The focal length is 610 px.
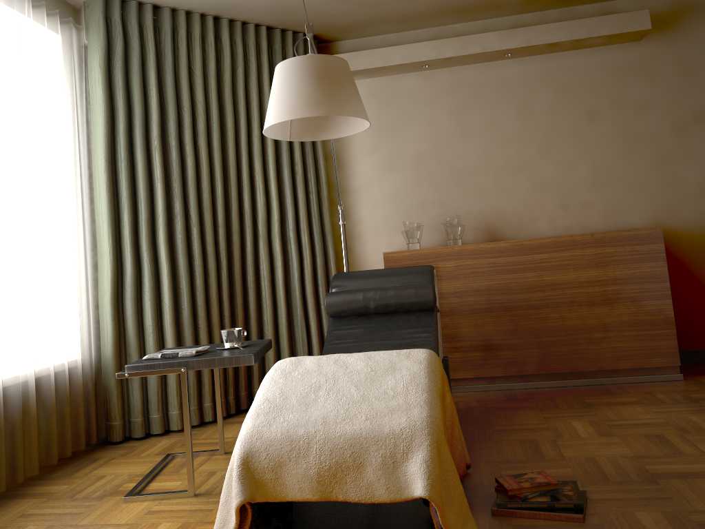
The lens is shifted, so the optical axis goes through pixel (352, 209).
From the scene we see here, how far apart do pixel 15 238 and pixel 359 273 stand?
5.54 ft

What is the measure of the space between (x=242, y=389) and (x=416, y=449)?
87.9 inches

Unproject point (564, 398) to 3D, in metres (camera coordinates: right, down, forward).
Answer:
(1.17, 1.04, 3.36)

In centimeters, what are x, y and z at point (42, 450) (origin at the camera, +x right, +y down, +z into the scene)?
(-143, 111, 281)

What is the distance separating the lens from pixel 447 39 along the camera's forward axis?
411cm

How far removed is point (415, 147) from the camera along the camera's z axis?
14.2 feet

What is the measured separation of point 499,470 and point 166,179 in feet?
7.81

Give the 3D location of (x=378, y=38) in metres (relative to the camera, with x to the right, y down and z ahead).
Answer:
(0.19, -1.24, 4.43)

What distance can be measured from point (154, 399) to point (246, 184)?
1.38m

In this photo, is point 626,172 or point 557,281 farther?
point 626,172

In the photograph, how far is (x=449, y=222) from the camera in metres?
3.92

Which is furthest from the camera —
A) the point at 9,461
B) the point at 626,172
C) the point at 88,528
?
the point at 626,172

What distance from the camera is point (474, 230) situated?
13.8 feet

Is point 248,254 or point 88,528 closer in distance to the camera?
point 88,528

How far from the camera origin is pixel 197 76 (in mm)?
3730

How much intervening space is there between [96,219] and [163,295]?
0.56m

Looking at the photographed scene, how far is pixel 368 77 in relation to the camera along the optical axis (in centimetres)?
439

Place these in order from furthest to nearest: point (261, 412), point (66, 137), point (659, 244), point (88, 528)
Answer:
1. point (659, 244)
2. point (66, 137)
3. point (88, 528)
4. point (261, 412)

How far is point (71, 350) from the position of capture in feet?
10.1

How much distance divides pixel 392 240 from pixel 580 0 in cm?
208

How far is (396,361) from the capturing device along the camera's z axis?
208 centimetres

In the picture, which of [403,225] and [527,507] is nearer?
[527,507]

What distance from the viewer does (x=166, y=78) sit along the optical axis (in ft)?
11.8
